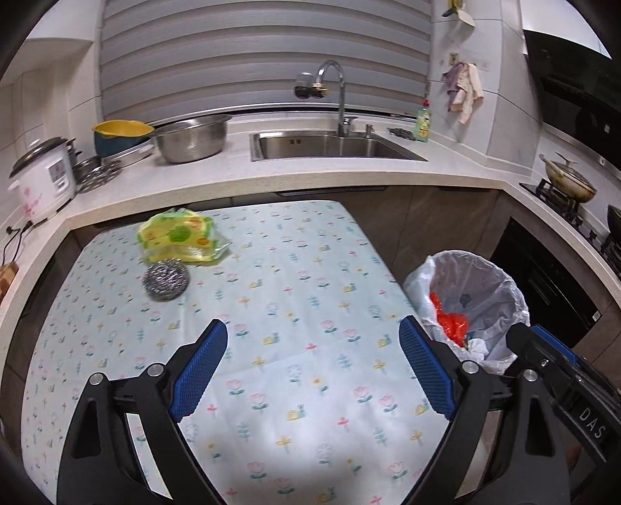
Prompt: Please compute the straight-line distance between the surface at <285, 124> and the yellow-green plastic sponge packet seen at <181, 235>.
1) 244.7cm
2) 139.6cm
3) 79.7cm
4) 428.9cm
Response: 3

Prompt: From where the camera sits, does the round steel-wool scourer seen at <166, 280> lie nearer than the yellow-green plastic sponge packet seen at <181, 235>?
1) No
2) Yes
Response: 2

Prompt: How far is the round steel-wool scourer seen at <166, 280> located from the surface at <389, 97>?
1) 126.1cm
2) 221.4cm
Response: 1

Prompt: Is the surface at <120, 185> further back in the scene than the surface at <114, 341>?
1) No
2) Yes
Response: 2

